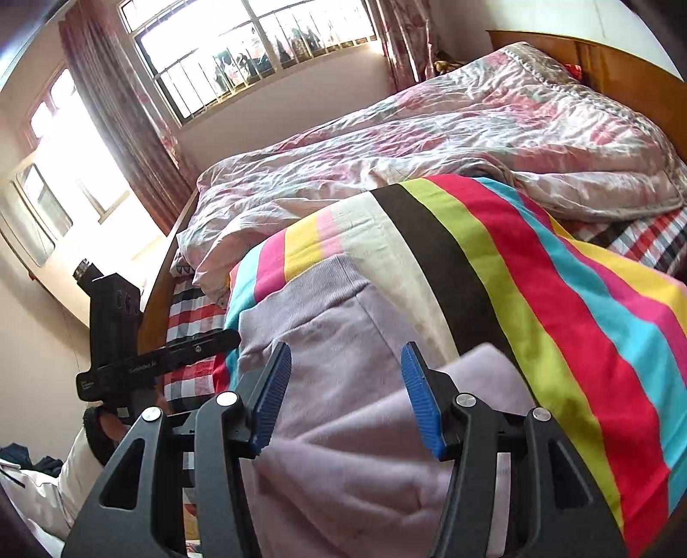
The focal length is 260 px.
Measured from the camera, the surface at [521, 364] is 16.3cm away.
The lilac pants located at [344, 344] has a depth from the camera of 19.5cm.
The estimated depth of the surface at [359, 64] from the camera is 138.8cm.
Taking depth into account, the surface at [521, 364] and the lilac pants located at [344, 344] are 14.1cm apart.
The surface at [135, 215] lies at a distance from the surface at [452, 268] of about 350.5cm.
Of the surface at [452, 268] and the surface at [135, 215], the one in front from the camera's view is the surface at [452, 268].
